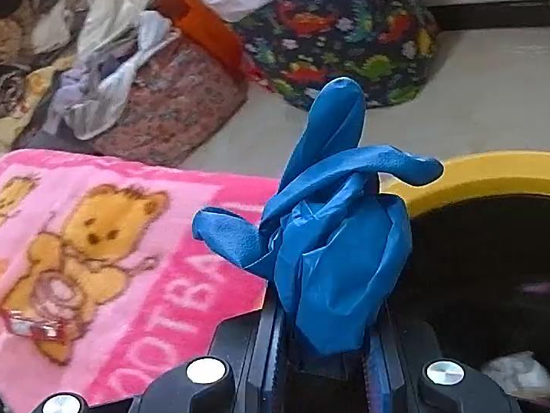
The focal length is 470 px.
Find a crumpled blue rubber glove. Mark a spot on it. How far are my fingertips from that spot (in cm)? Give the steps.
Where the fingertips would meet: pixel (328, 294), depth ~ 12.9 cm
Crumpled blue rubber glove: pixel (331, 229), depth ~ 10.5 cm
Ahead = object depth - fingertip depth = 10.5 - 12.9 = -2.4 cm
Right of the fingertips ~ 0.0 cm
Down from the fingertips ~ -2.2 cm
Straight-line distance = sqrt(ahead**2 + right**2 + down**2) = sqrt((-2.4)**2 + 0.0**2 + (-2.2)**2) = 3.3 cm
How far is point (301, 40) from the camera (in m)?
1.185
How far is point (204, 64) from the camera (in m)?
1.585
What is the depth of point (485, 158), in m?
0.302
